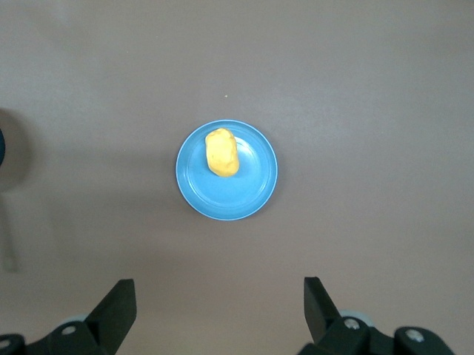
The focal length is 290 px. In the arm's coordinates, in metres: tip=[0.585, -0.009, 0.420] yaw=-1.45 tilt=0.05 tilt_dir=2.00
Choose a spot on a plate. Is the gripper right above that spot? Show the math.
Plate: at (251, 184)
Where the gripper would land: (241, 181)
Offset right in the image ≈ 0.019 m
Offset up in the image ≈ -0.006 m
Image right, in the arm's axes = (cos(yaw), sin(yaw)) = (cos(-1.45), sin(-1.45)) = (0.121, -0.993)
Image up, in the arm's axes = (-sin(yaw), cos(yaw)) = (0.993, 0.121)
Move = offset right · image right + offset up · image up = 0.019 · (0.121, -0.993) + (-0.006) · (0.993, 0.121) = (-0.004, -0.020) m
Goal = tip + move = (0.585, -0.009) + (-0.004, -0.020) = (0.581, -0.029) m
Length of the move = √((-0.004)² + (-0.020)²) = 0.02040 m
Lined up (within 0.02 m)? 0.02040 ≥ 0.02, so no
